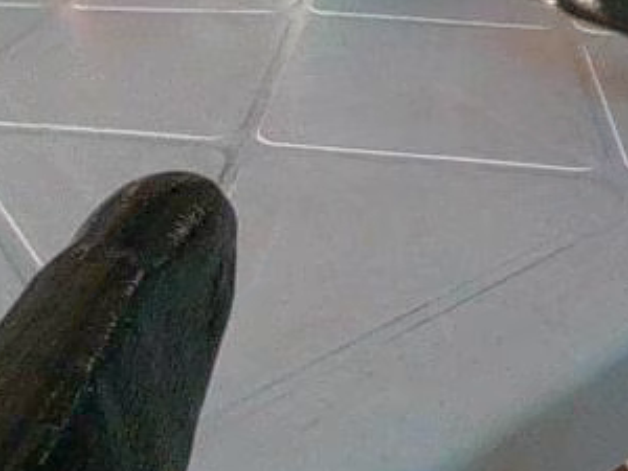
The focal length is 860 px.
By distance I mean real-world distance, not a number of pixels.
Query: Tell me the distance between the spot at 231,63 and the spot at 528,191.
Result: Approximately 12.8cm
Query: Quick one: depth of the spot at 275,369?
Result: Approximately 17.4cm
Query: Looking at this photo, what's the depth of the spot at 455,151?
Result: Approximately 23.7cm
